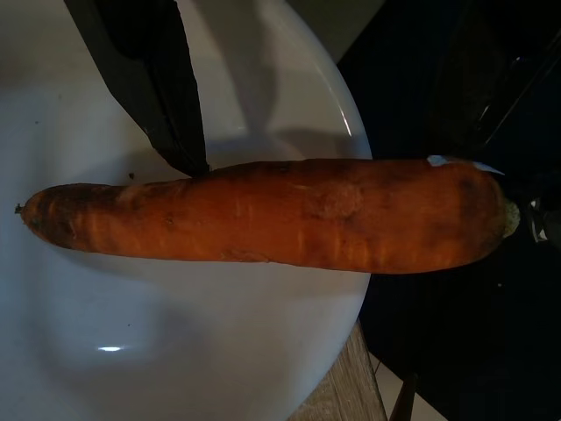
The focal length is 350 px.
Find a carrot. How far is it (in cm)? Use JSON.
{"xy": [377, 217], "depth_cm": 7.7}
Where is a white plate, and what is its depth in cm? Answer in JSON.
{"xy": [205, 341], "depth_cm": 15.6}
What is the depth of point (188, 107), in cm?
8.7
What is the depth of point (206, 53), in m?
0.134
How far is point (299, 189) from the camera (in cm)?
8.4
